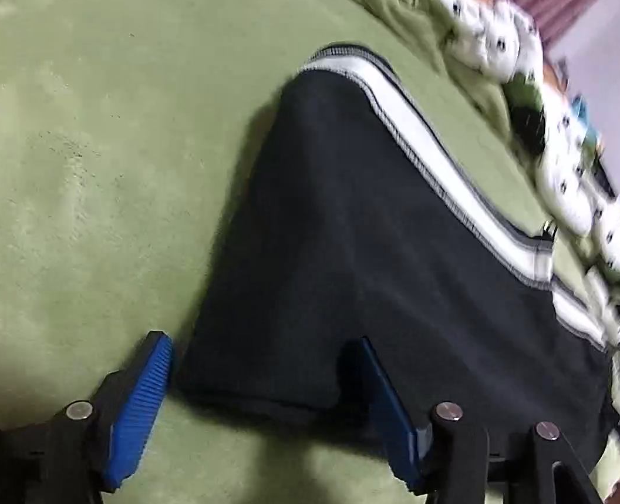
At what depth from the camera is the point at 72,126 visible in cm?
9.5

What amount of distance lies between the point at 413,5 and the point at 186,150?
0.721 meters

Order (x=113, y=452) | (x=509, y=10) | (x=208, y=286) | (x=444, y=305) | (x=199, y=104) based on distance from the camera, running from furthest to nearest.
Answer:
(x=509, y=10), (x=444, y=305), (x=199, y=104), (x=208, y=286), (x=113, y=452)

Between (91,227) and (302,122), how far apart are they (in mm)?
104

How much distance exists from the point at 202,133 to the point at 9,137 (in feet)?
0.254

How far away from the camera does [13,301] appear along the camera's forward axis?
0.062 meters

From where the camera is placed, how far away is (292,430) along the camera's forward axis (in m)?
0.105

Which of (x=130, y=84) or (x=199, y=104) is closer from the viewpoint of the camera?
(x=130, y=84)

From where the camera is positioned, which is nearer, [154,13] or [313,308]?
[313,308]

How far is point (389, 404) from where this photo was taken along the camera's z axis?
0.082 metres

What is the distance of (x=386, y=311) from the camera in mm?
143

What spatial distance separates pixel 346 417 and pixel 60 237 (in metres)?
0.100

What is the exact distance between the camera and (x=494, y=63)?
2.107 ft

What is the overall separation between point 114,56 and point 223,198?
0.087m

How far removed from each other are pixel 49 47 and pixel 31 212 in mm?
87

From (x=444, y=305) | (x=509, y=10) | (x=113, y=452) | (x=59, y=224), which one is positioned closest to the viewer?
(x=113, y=452)

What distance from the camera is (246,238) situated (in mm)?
121

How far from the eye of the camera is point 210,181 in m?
0.126

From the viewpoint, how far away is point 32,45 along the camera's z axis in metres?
0.096

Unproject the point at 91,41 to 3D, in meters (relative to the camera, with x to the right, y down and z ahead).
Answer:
(-0.096, -0.096, 0.121)

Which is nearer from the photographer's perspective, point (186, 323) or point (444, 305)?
point (186, 323)

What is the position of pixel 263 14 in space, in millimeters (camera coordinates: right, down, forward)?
(-35, -212, 271)

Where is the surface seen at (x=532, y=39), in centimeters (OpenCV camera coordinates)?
(56.0, -49.9, 63.9)
